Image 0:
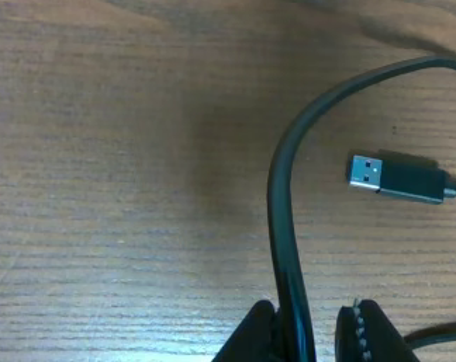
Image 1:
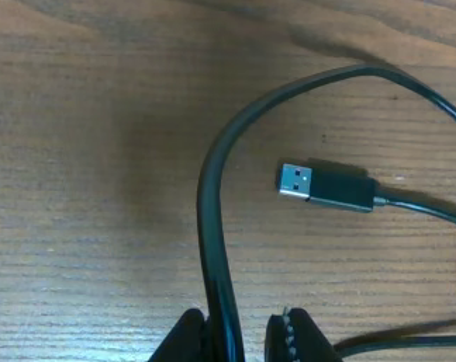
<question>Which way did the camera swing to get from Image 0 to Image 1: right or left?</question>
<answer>right</answer>
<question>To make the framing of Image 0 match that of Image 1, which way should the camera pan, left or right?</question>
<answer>right</answer>
